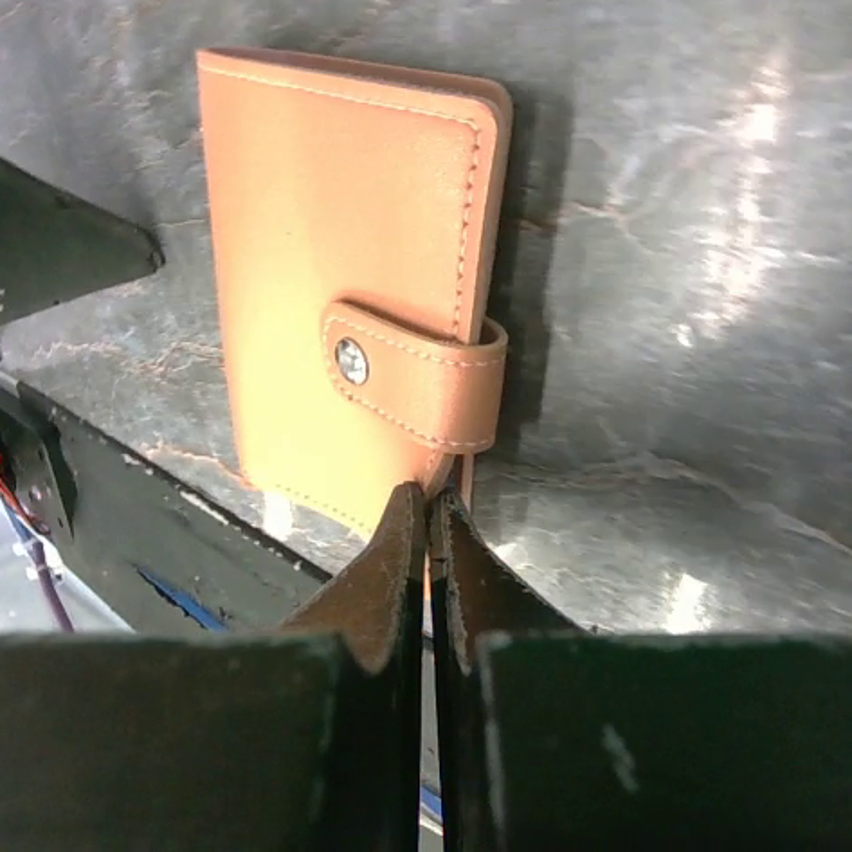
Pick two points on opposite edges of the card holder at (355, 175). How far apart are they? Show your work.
True span ≈ 10.2 cm
Opposite edges: (344, 522), (355, 61)
Span in the image = √((355 - 344)² + (522 - 61)²) = 461 px
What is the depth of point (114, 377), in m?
0.28
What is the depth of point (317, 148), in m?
0.13
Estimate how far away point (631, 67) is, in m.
0.10
